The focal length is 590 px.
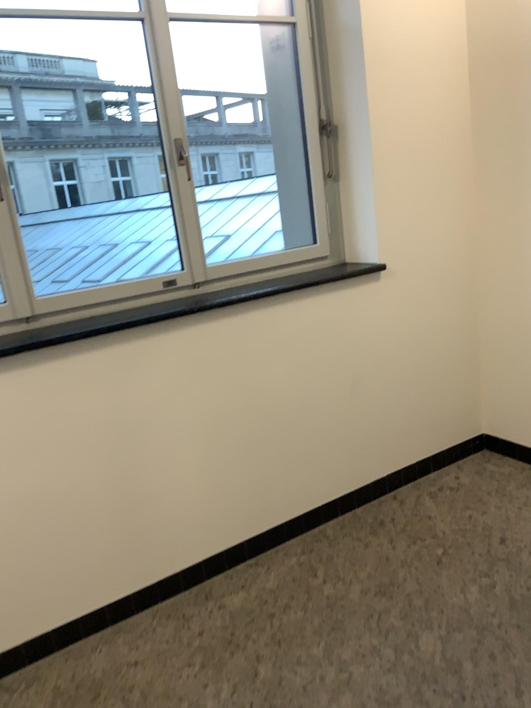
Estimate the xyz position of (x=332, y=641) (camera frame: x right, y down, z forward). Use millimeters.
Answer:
(223, 976, 1945)

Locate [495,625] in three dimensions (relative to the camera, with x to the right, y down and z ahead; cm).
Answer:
(76, 91, 193)

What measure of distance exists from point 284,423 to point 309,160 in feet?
3.75

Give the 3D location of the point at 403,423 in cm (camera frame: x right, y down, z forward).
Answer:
(67, 37, 284)

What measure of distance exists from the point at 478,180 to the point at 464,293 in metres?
0.55

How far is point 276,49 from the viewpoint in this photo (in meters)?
2.69

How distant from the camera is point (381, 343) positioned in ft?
8.81

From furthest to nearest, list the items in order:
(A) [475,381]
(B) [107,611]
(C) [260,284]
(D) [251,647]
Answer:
(A) [475,381], (C) [260,284], (B) [107,611], (D) [251,647]

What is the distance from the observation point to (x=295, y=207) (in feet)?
8.84

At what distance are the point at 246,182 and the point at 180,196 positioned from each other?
245 cm

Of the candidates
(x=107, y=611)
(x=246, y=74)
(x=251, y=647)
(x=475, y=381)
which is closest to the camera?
(x=251, y=647)

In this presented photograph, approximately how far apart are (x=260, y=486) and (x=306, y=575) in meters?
0.39

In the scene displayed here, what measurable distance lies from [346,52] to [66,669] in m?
2.54

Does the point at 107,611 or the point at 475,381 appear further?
the point at 475,381

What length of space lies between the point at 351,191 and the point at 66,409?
59.1 inches

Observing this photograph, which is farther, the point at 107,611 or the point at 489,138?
the point at 489,138

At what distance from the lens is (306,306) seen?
243cm

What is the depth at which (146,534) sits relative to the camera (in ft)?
7.21

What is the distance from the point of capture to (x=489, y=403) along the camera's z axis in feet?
10.1

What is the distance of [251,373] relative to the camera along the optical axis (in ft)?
7.68

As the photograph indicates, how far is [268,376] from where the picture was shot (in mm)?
2383

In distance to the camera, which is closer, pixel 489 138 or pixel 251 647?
pixel 251 647

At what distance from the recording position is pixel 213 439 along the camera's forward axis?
7.54ft
